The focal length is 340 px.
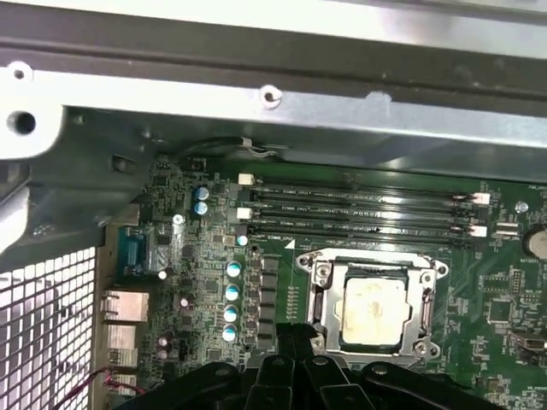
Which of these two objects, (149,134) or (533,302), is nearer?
(149,134)

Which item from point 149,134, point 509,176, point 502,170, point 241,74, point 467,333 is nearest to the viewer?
point 241,74

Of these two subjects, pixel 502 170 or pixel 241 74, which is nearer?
pixel 241 74

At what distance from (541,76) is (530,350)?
23.3 cm

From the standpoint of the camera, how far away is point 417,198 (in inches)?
8.75

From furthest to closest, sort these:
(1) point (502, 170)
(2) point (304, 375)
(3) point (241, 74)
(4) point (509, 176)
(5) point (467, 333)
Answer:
(5) point (467, 333) > (4) point (509, 176) > (1) point (502, 170) > (2) point (304, 375) > (3) point (241, 74)

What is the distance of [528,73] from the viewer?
70mm

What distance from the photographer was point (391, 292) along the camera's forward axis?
21.7 centimetres

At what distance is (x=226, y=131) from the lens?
0.497ft

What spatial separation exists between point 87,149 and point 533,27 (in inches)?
12.18

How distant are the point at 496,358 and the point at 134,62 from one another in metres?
0.279

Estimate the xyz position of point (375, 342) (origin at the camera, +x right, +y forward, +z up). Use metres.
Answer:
(0.067, 0.218, -0.086)

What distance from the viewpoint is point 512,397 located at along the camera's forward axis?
0.233 meters

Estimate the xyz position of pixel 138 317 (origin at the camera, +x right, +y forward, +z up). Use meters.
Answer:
(-0.075, 0.189, -0.061)

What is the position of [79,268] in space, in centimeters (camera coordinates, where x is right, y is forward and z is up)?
(-9.3, 16.3, -2.9)

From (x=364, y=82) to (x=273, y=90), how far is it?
19mm

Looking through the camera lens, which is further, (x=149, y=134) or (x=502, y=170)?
(x=502, y=170)

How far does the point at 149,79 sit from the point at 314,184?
0.525 ft

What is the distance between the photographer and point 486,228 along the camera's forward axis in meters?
0.227

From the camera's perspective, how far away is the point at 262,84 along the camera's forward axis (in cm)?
6.9

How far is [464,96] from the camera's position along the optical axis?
7.1 cm

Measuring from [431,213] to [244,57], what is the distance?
0.634 ft

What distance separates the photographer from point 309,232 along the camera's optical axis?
22.1 cm
